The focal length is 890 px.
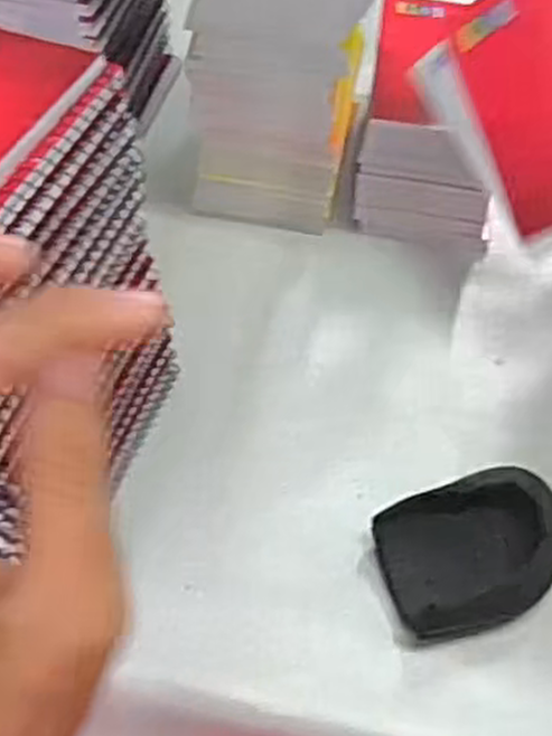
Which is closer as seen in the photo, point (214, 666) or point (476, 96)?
point (214, 666)

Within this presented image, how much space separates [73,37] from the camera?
0.493m

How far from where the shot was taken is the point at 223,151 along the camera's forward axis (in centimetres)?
50.7

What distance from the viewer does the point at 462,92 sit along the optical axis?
1.481 ft

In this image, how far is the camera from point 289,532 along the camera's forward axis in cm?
42.6

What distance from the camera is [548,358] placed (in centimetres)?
48.7

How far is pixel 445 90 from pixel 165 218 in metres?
0.177

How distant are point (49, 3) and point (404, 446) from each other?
12.06 inches

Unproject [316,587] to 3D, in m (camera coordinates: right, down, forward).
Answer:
(0.019, 0.100, 0.411)

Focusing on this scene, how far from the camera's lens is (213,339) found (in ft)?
1.605

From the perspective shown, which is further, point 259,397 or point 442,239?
point 442,239

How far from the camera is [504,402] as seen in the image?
47.6 centimetres

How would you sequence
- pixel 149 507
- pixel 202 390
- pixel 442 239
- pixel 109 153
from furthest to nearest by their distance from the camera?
pixel 442 239 → pixel 202 390 → pixel 149 507 → pixel 109 153

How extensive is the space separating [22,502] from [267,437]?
27.7cm

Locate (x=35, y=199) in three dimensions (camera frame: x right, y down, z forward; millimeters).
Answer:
(-83, -58, 309)

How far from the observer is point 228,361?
19.01 inches

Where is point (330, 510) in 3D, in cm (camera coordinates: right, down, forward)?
(2.7, 6.9, 43.5)

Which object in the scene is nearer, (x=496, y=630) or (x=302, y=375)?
(x=496, y=630)

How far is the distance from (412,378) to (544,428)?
75mm

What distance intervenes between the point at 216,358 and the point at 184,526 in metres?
0.099

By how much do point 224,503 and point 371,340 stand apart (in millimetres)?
129

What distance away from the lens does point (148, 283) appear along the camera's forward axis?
0.423 m

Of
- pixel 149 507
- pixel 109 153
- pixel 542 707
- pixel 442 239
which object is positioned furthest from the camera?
pixel 442 239
